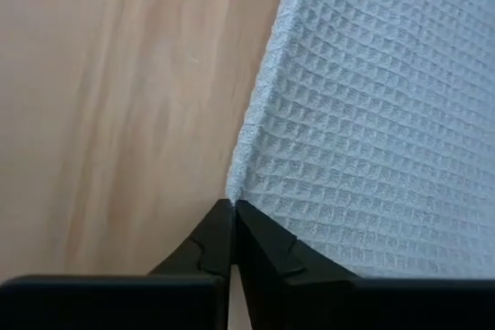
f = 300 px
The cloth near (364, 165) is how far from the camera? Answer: 12.0 cm
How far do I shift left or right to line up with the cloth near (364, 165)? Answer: right: 5.4 cm
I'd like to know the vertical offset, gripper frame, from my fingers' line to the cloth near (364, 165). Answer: up: 1.5 cm
